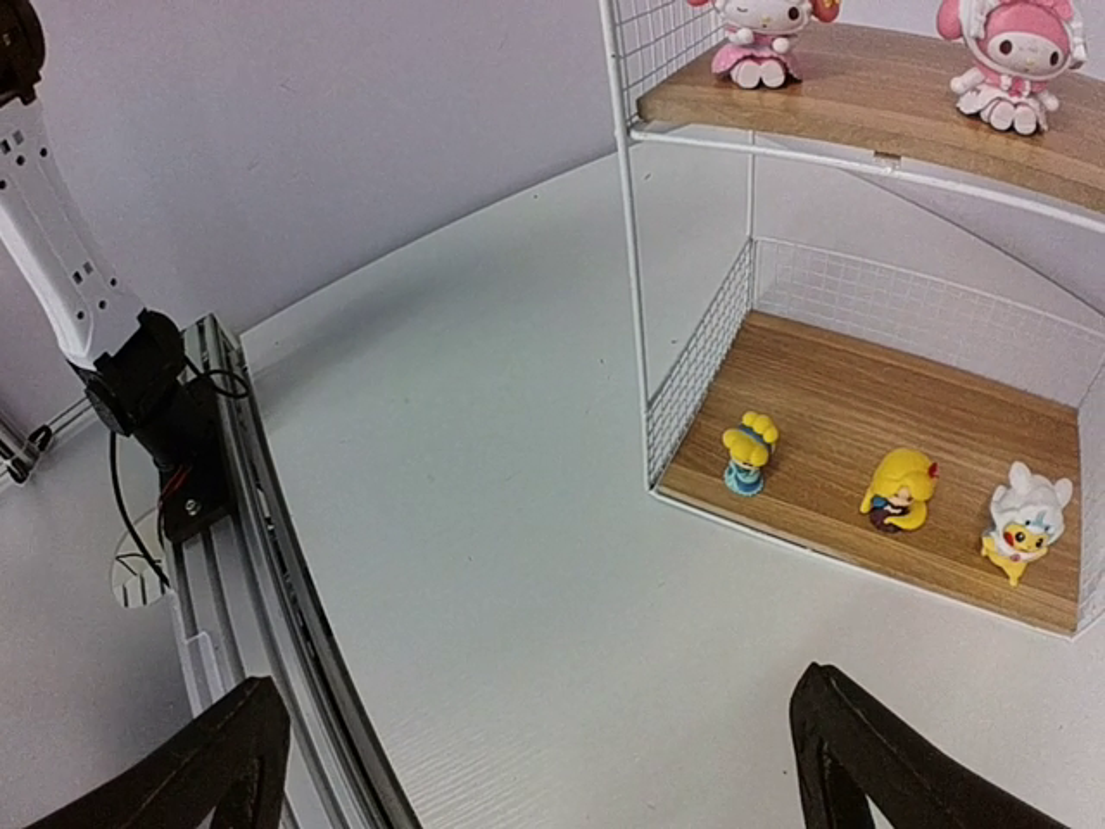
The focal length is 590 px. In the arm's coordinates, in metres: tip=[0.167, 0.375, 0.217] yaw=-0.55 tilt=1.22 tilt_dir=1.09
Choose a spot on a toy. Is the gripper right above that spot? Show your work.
Toy: at (1026, 508)
Where the gripper would land: (622, 812)
Gap right in the picture ≈ 0.231 m
Gap up in the picture ≈ 0.096 m
Picture right, in the arm's axes = (cos(yaw), sin(yaw)) = (cos(-0.55), sin(-0.55)) = (0.853, -0.523)
Picture up, in the arm's axes = (-sin(yaw), cos(yaw)) = (0.523, 0.853)
Move = gap right · picture right + gap up · picture up = 0.231 · (0.853, -0.523) + 0.096 · (0.523, 0.853) = (0.247, -0.039) m
New position = tip + move = (0.167, 0.375) + (0.247, -0.039) = (0.414, 0.336) m
Distance to move = √(0.247² + (-0.039)²) = 0.250 m
Lined up (within 0.02 m)? 0.250 ≥ 0.02, so no
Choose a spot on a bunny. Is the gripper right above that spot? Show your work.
Bunny: at (762, 26)
Where the gripper would land: (622, 812)
Gap right in the picture ≈ 0.097 m
Gap up in the picture ≈ 0.196 m
Picture right, in the arm's axes = (cos(yaw), sin(yaw)) = (cos(-0.55), sin(-0.55)) = (0.853, -0.523)
Picture up, in the arm's axes = (-sin(yaw), cos(yaw)) = (0.523, 0.853)
Move = gap right · picture right + gap up · picture up = 0.097 · (0.853, -0.523) + 0.196 · (0.523, 0.853) = (0.185, 0.116) m
New position = tip + move = (0.167, 0.375) + (0.185, 0.116) = (0.352, 0.491) m
Distance to move = √(0.185² + 0.116²) = 0.218 m
Lined up (within 0.02 m)? 0.218 ≥ 0.02, so no
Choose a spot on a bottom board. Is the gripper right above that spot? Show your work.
Bottom board: at (846, 398)
Where the gripper would land: (622, 812)
Gap right in the picture ≈ 0.185 m
Gap up in the picture ≈ 0.243 m
Picture right, in the arm's axes = (cos(yaw), sin(yaw)) = (cos(-0.55), sin(-0.55)) = (0.853, -0.523)
Picture up, in the arm's axes = (-sin(yaw), cos(yaw)) = (0.523, 0.853)
Move = gap right · picture right + gap up · picture up = 0.185 · (0.853, -0.523) + 0.243 · (0.523, 0.853) = (0.285, 0.111) m
New position = tip + move = (0.167, 0.375) + (0.285, 0.111) = (0.452, 0.486) m
Distance to move = √(0.285² + 0.111²) = 0.306 m
Lined up (within 0.02 m)? 0.306 ≥ 0.02, so no
